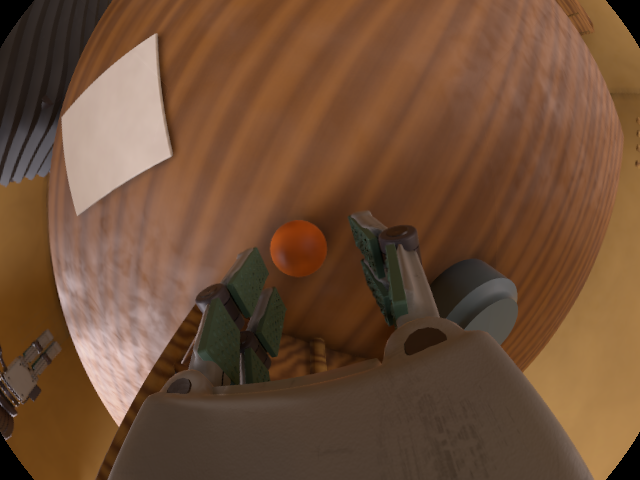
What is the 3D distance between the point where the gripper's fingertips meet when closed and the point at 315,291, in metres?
0.08

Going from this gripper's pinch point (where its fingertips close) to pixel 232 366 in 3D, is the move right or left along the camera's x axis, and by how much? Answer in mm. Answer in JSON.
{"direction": "left", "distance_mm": 27}

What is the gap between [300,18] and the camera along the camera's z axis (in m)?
0.12

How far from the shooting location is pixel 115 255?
7.13 inches

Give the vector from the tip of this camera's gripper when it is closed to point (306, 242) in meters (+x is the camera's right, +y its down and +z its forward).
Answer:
(-0.006, -0.021, 0.020)

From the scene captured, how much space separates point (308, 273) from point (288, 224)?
0.04 meters

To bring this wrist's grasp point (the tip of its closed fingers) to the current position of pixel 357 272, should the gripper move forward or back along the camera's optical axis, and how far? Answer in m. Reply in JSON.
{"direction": "forward", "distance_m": 0.069}

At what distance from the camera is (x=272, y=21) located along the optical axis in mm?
121

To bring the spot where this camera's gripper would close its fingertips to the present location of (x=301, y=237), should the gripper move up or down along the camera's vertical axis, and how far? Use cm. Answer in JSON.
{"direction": "up", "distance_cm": 2.4}

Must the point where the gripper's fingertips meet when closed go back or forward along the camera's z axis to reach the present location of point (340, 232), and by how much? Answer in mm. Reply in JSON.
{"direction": "forward", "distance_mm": 56}

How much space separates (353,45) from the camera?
0.13 metres

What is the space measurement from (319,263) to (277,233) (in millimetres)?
36

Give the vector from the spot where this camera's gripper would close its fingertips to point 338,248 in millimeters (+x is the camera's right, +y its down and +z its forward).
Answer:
(18, -15, 61)

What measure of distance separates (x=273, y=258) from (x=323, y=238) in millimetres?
38

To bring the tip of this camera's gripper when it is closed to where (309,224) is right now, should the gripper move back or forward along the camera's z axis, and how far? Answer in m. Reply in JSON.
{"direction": "forward", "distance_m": 0.031}

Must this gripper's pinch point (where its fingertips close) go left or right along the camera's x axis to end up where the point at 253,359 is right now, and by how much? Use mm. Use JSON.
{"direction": "left", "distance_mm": 27}

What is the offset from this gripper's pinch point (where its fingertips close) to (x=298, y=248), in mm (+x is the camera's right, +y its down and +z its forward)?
(-11, -17, 18)

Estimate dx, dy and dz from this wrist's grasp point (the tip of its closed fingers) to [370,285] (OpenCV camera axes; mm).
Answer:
(32, 4, 1)

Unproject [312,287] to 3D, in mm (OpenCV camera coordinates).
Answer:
(-7, 43, 199)

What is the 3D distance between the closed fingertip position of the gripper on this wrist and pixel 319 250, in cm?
2.9
